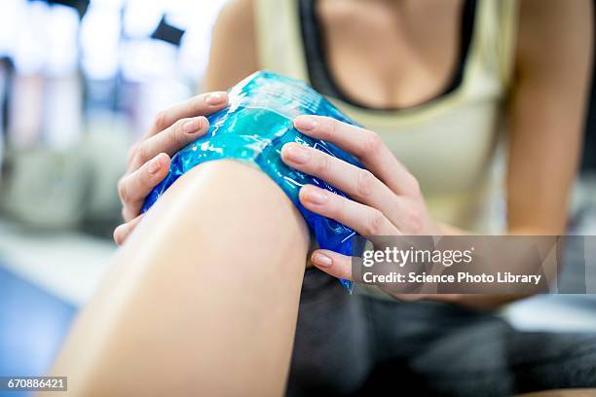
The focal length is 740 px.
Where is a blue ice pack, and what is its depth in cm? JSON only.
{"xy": [265, 143], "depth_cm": 55.3}
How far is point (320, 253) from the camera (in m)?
0.574
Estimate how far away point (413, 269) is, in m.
0.619
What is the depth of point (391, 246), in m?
0.605
